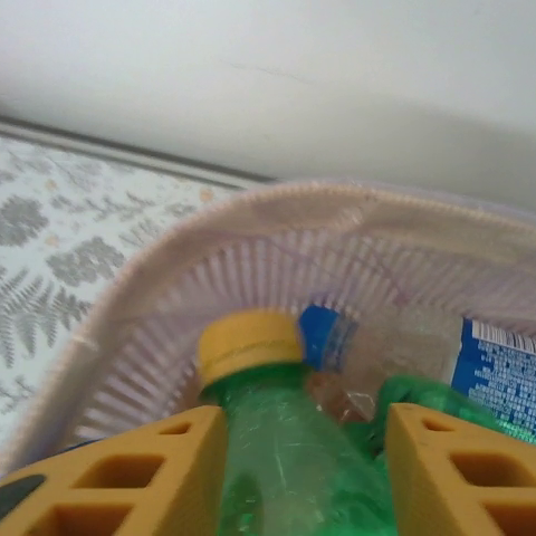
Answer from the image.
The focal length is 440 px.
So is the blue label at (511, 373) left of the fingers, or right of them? right
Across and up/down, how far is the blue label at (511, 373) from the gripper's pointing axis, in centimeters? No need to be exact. right 8 centimeters, down 4 centimeters
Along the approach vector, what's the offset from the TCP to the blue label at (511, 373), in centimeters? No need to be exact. about 7 centimeters
